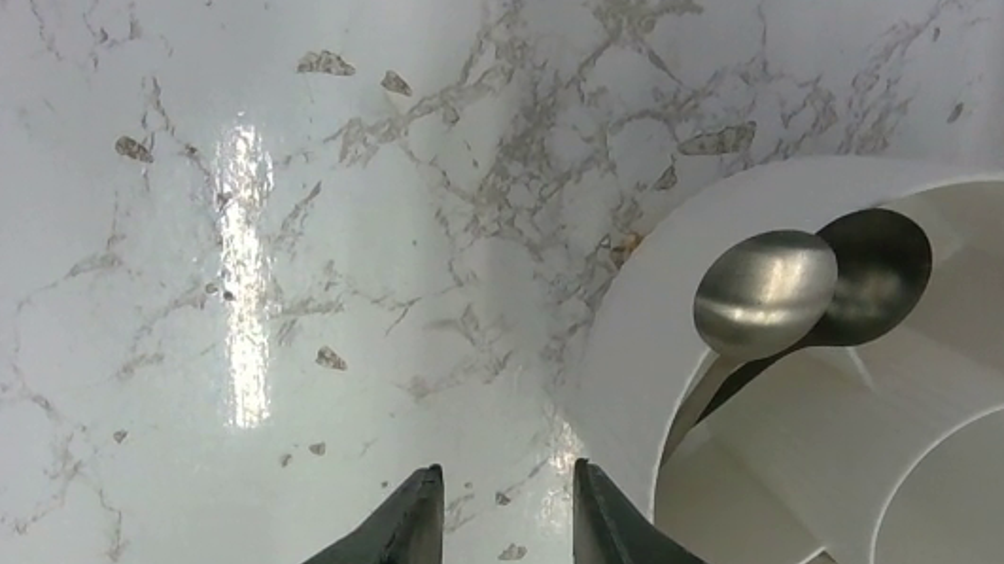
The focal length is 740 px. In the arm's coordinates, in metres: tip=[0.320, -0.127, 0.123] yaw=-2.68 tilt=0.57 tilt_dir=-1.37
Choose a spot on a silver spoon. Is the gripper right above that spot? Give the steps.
Silver spoon: pixel (761, 298)
Spot straight below the gripper: (455, 339)
Gap right in the image ~ 0.056 m
Gap up in the image ~ 0.034 m
Image right, in the arm's axes = (cos(yaw), sin(yaw)) = (cos(-2.68), sin(-2.68)) = (-0.895, -0.445)
Image up, in the arm's axes = (-sin(yaw), cos(yaw)) = (0.445, -0.895)
Move = gap right * image right + gap up * image up = 0.056 * (-0.895, -0.445) + 0.034 * (0.445, -0.895) = (-0.035, -0.055) m
Target = tip + move = (0.320, -0.127) + (-0.035, -0.055) = (0.285, -0.182) m
Length of the move = sqrt((-0.035)**2 + (-0.055)**2) = 0.065 m
Lined up (within 0.02 m)? 0.065 >= 0.02, so no
